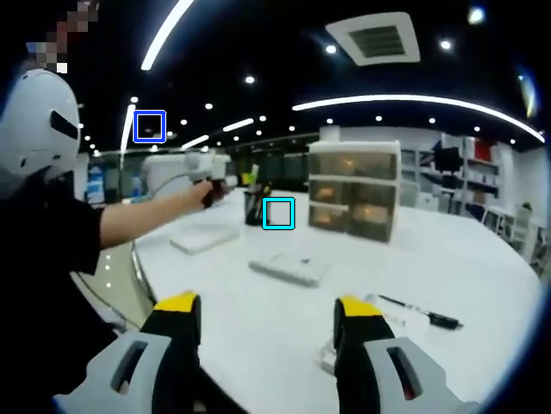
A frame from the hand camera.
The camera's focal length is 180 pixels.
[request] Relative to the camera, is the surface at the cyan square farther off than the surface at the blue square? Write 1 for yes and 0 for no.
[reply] 0
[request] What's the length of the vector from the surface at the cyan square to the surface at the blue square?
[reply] 560 cm
